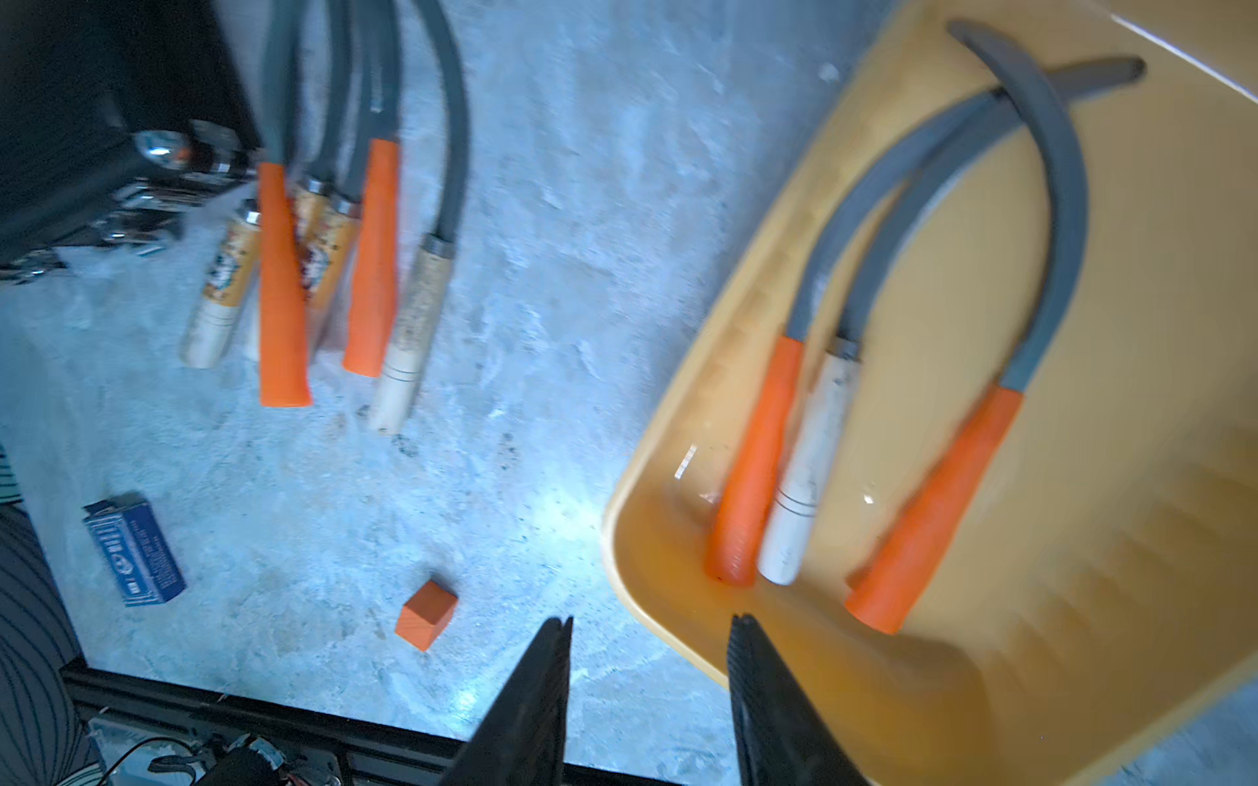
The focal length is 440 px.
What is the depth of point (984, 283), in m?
0.22
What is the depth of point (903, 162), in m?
0.21
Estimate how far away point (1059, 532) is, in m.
0.24
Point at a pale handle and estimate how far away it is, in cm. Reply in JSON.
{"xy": [810, 469], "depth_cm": 23.9}
